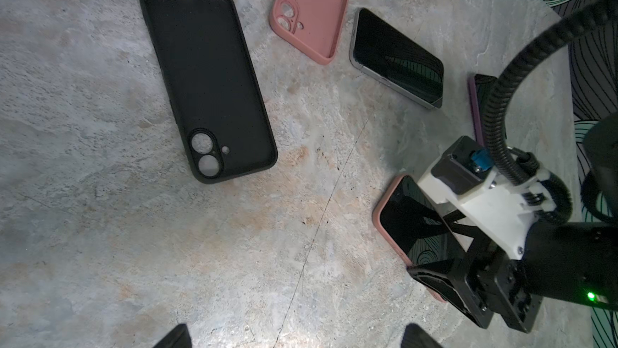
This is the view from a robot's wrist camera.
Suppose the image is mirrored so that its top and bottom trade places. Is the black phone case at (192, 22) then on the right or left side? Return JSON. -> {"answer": "left"}
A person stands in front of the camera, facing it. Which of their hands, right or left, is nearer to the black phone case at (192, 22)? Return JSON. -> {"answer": "right"}
